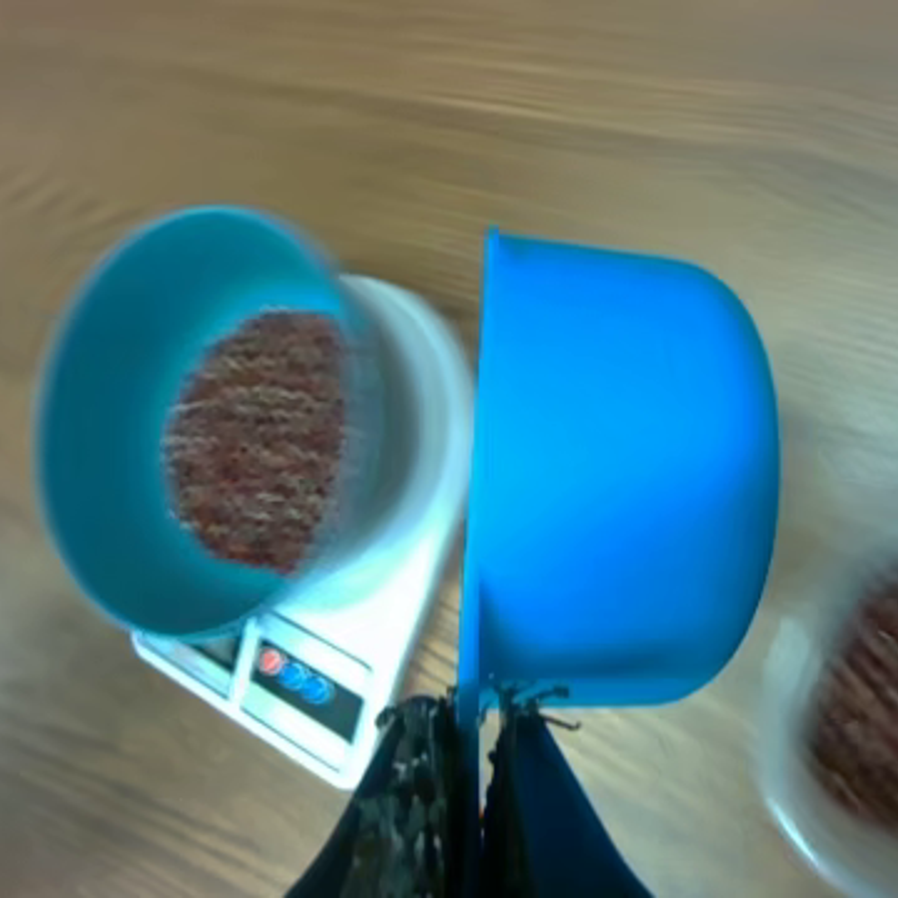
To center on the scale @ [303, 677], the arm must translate left.
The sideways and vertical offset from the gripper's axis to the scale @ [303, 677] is 0.089 m to the left and 0.182 m down.
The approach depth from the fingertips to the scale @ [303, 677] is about 0.224 m.
